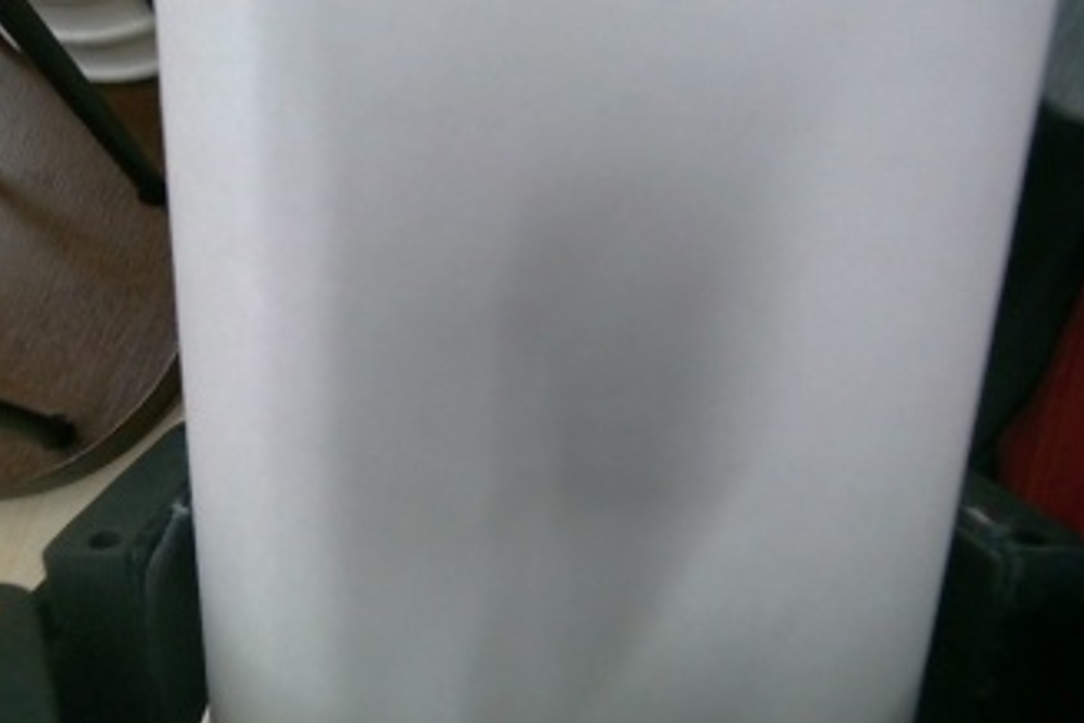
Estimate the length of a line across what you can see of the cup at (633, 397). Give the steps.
Physical span ≈ 6.3 cm
Edge pixels: (187, 397), (976, 397)
Span in pixels = 976 − 187 = 789 px
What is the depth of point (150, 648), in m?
0.065
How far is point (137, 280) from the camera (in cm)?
17.5
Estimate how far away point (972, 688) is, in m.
0.066
